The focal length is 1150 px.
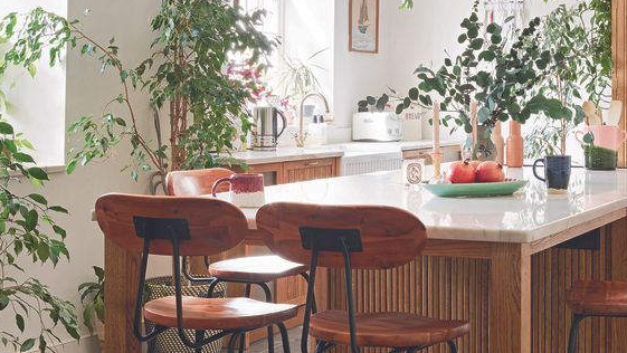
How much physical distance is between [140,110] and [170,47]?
0.37 metres

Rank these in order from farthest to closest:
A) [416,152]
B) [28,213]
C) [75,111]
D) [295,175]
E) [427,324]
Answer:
[416,152] > [295,175] > [75,111] > [28,213] > [427,324]

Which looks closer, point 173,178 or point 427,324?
point 427,324

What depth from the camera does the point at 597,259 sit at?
3657 mm

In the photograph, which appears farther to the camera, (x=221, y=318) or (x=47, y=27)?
(x=47, y=27)

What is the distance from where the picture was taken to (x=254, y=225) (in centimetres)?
278

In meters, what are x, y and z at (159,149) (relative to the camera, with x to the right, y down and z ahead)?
(-0.69, -0.12, 5.15)

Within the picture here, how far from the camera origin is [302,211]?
2.46 metres

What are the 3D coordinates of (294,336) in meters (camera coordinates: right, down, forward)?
(-0.10, 0.82, 5.87)

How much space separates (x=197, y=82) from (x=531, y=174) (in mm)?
1502

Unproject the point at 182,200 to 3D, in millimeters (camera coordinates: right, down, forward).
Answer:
(-289, 53, 2542)

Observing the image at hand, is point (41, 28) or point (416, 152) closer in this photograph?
point (41, 28)

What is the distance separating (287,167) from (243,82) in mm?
786

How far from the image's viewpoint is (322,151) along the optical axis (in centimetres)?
641

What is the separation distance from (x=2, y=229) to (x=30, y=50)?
41.3 inches

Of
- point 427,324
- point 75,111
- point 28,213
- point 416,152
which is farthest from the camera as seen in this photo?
point 416,152

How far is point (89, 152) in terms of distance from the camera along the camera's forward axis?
4770 millimetres

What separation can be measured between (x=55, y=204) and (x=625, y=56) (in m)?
2.53

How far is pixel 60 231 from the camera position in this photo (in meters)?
4.18

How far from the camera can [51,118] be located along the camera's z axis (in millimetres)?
4942

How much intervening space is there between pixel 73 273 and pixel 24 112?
0.73m

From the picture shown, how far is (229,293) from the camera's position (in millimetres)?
5555

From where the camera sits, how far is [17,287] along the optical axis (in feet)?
13.5
